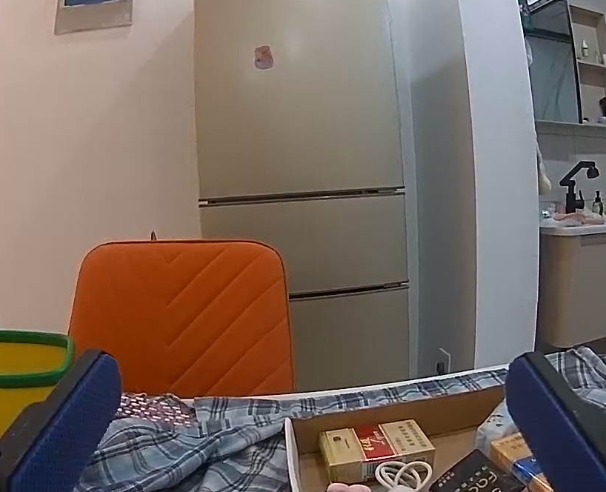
The range from the camera to point x=494, y=450 is 305 mm.
Of point x=484, y=382 and point x=370, y=181, the more distant from the viewpoint is point x=370, y=181.
The camera is separated from point x=384, y=444 by 351 mm.
